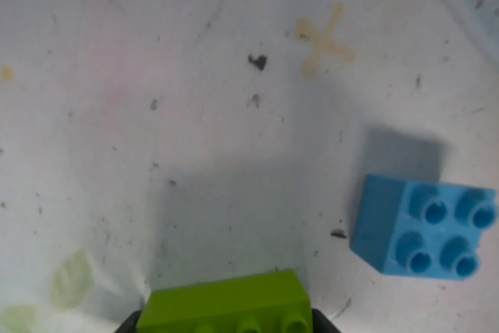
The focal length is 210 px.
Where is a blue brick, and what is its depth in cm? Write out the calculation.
Pixel: (423, 226)
Opposite edges: (418, 277), (430, 183)
Apparent span = √((430 − 418)² + (277 − 183)²) = 95 px
Actual span ≈ 3.1 cm
Distance = focal length × actual span / apparent span = 210 × 3.1 / 95 = 6.9 cm
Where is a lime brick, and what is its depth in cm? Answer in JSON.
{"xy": [218, 293], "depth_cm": 8.4}
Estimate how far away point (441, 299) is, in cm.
9.9
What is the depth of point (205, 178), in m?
0.084
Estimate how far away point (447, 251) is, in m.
0.073
